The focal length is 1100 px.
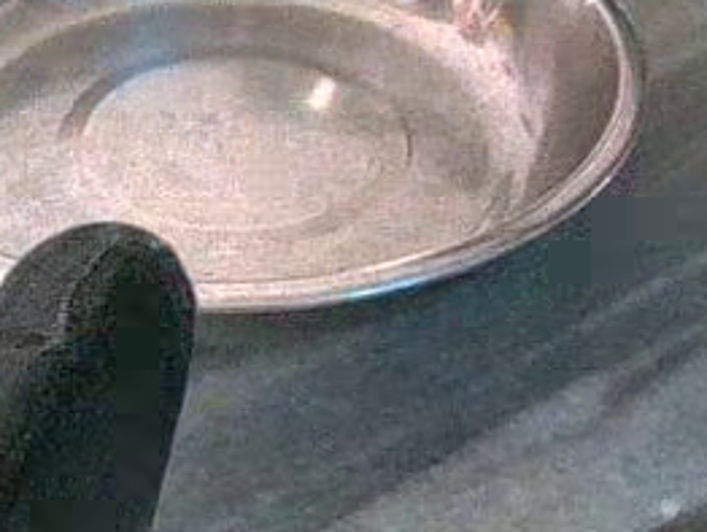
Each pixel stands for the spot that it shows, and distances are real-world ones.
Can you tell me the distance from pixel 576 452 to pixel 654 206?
64mm

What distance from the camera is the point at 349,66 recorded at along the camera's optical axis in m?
0.241

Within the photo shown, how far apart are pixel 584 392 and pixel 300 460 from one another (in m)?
0.047

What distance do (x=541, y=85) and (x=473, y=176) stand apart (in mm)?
28

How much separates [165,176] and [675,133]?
0.107 meters

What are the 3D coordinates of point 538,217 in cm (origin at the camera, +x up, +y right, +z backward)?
(0.8, 2.9, -16.7)

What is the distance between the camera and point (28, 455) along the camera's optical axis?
6.9 centimetres

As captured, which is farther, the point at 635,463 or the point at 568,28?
the point at 568,28

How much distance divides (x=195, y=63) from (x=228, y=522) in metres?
0.114

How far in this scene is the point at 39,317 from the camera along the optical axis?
0.082 meters

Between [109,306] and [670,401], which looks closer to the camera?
[109,306]

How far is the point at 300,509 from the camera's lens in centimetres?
16.0

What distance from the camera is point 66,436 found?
7.4 cm

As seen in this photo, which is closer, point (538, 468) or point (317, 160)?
point (538, 468)

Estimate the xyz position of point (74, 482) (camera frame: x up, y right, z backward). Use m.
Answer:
(-0.014, -0.018, -0.076)

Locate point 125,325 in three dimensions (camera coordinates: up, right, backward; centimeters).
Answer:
(-0.5, -1.7, -8.7)

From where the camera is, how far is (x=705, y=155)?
0.227 meters

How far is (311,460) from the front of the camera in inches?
6.54

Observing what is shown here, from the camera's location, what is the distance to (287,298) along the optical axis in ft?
0.524

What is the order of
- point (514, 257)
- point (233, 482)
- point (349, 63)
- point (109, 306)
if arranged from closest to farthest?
point (109, 306)
point (233, 482)
point (514, 257)
point (349, 63)

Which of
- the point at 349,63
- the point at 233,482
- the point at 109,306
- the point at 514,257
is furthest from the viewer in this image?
the point at 349,63

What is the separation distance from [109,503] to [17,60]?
0.573ft

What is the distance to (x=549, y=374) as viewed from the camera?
18.0 centimetres
